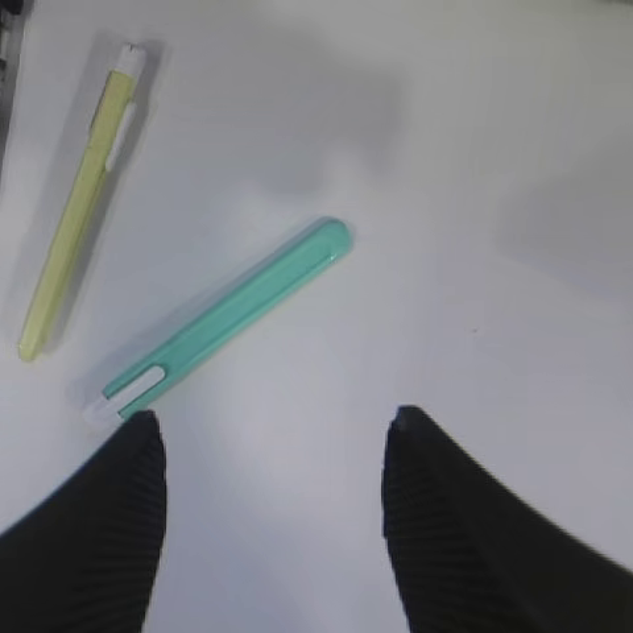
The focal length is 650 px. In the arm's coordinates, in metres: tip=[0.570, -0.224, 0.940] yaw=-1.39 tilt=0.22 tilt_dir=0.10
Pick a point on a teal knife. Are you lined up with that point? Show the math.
Teal knife: at (228, 318)
Spot straight below the gripper: (257, 282)
Offset right in the image ≈ -0.012 m
Offset up in the image ≈ -0.014 m
Image right, in the arm's axes = (cos(yaw), sin(yaw)) = (cos(-1.39), sin(-1.39)) = (0.180, -0.984)
Image up, in the arm's axes = (-sin(yaw), cos(yaw)) = (0.984, 0.180)
Move = offset right · image right + offset up · image up = -0.012 · (0.180, -0.984) + (-0.014) · (0.984, 0.180) = (-0.016, 0.009) m
Goal = tip + move = (0.570, -0.224) + (-0.016, 0.009) = (0.554, -0.215) m
Length of the move = √((-0.016)² + 0.009²) = 0.018 m
Lined up (within 0.02 m)? 0.018 < 0.02, so yes
